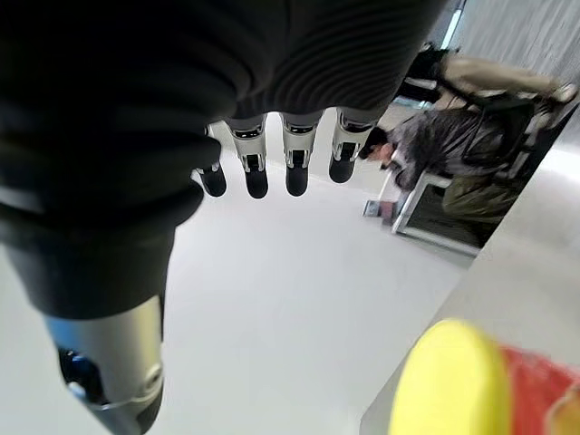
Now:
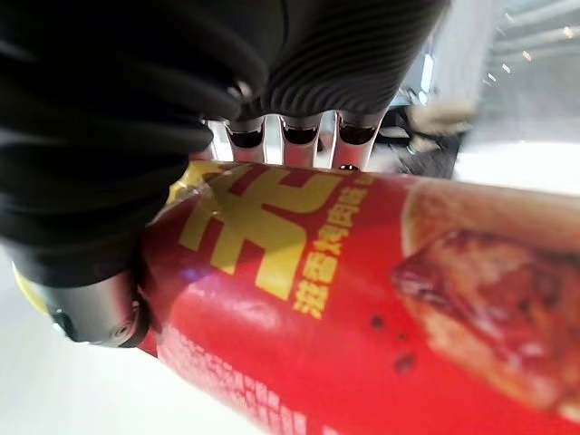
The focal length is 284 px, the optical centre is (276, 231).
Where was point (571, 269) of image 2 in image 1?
out of view
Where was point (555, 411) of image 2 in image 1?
out of view
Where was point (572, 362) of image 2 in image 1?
out of view
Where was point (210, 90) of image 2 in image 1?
on the gripper
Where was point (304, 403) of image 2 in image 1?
out of view
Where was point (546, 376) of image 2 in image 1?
out of view
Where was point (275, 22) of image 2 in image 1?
on the gripper
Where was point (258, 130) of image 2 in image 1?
on the gripper
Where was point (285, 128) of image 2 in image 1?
on the gripper
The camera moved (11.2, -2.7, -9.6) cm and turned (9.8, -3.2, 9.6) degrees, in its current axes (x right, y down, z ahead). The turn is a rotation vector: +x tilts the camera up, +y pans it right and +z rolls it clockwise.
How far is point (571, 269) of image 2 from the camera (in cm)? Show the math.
In image 1: out of view, so can't triangulate
Estimated depth ~ 4.6 cm
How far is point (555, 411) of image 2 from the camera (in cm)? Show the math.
In image 1: out of view, so can't triangulate
Estimated depth ~ 4.0 cm
